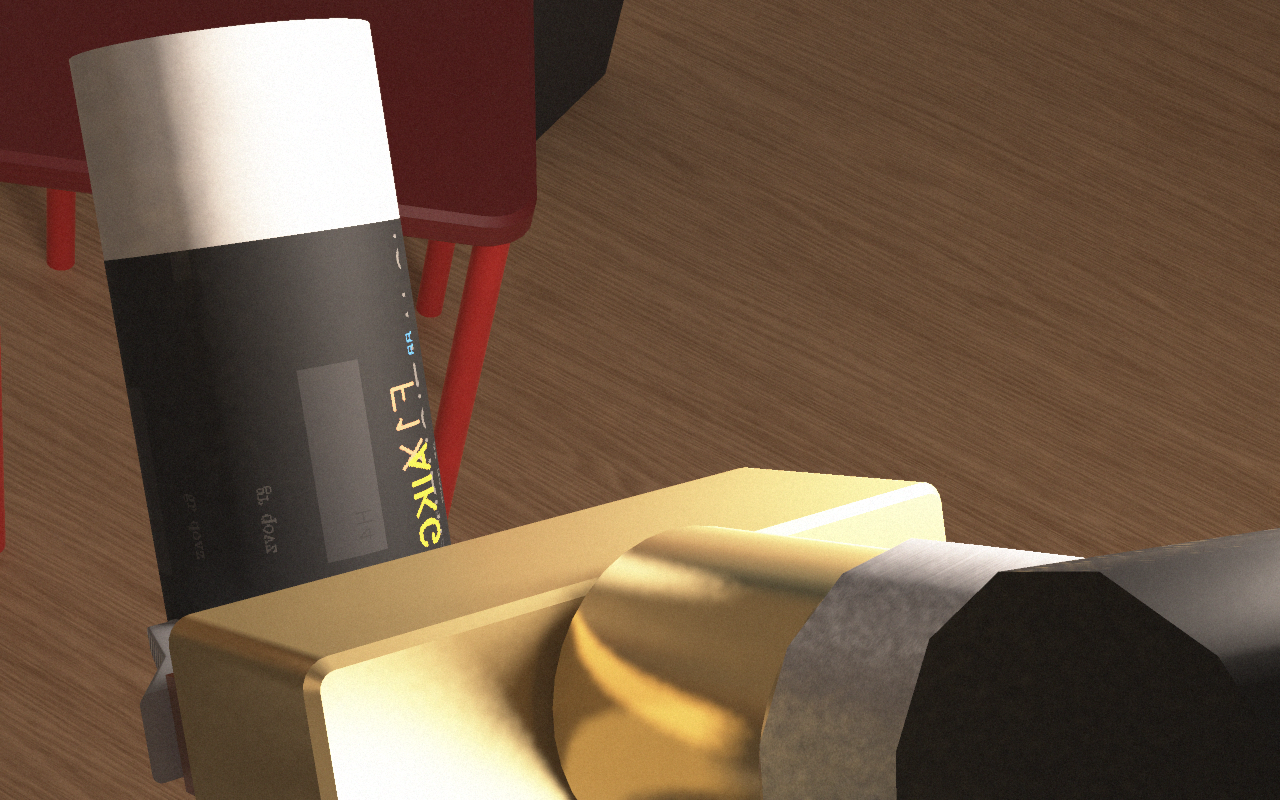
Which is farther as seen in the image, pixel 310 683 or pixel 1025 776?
pixel 310 683

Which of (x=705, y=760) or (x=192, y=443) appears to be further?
(x=192, y=443)

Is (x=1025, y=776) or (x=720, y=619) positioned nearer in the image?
(x=1025, y=776)

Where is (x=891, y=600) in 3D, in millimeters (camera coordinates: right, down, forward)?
(30, 24, 224)

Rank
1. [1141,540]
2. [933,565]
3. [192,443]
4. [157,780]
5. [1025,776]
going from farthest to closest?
[1141,540], [192,443], [157,780], [933,565], [1025,776]

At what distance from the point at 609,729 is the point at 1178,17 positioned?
273.8 cm

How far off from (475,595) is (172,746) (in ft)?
0.202

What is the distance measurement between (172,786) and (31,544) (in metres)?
0.282

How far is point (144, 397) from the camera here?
1.205 ft

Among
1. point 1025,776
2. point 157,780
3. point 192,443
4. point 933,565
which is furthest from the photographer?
point 192,443

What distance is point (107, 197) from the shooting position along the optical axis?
0.363 m

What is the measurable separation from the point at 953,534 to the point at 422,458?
1598 millimetres

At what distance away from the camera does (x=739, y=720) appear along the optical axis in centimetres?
23.5

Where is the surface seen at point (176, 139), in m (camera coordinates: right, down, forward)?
(-0.087, -0.049, 0.352)

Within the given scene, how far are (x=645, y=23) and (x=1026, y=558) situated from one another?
2.308m

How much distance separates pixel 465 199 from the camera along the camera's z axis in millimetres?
1408

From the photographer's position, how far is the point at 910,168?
7.781 ft

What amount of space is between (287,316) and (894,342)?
71.01 inches

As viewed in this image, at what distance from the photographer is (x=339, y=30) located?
1.194 ft

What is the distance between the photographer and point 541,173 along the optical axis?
219.9 cm

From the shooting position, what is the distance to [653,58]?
241.8 centimetres

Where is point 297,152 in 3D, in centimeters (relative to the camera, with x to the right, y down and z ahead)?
(-6.5, -4.7, 35.6)

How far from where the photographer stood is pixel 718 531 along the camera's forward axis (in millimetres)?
275
